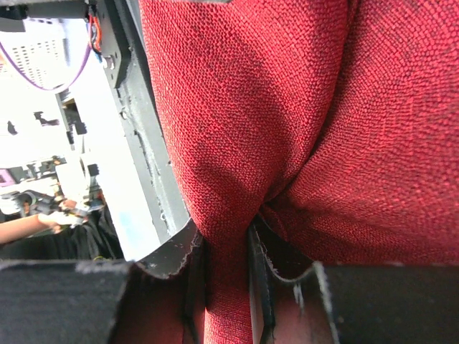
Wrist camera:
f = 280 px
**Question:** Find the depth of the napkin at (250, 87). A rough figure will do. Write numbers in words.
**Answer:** eighty-nine millimetres

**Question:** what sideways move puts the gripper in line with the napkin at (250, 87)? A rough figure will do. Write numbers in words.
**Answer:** eight millimetres right

